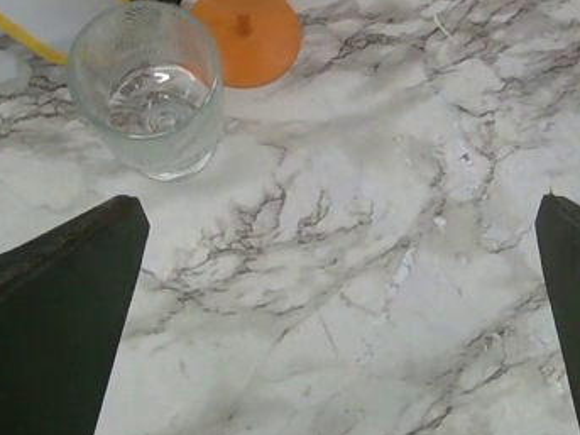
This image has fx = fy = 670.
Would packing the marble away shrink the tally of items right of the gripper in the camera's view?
yes
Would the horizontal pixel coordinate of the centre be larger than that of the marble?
no
